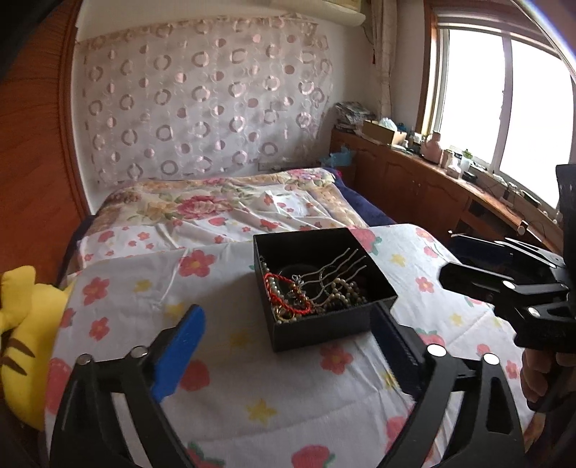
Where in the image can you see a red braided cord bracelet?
[286,293]

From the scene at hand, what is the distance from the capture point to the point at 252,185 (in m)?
1.186

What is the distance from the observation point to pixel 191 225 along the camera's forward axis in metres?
0.802

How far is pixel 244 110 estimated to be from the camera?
1.631m

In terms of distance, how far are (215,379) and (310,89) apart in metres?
2.167

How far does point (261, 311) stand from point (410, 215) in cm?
148.1

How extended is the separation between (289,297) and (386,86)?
219.1 cm

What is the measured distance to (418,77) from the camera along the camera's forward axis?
4.115ft

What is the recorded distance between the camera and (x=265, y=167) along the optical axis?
6.665 feet

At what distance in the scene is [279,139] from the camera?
74.40 inches

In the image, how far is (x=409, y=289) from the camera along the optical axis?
0.930ft

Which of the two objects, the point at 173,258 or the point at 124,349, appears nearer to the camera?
the point at 124,349

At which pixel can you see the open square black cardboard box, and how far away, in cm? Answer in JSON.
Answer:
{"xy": [324, 329], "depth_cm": 19.4}

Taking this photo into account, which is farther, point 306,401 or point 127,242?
point 127,242

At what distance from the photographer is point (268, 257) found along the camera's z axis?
280 mm

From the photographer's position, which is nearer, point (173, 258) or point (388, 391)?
point (388, 391)

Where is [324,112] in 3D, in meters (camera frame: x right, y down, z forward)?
(0.363, -1.282, 1.856)

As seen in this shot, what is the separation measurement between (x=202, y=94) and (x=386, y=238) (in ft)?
5.951

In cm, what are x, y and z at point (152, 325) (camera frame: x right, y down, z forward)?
(-15.4, 9.2, 20.7)
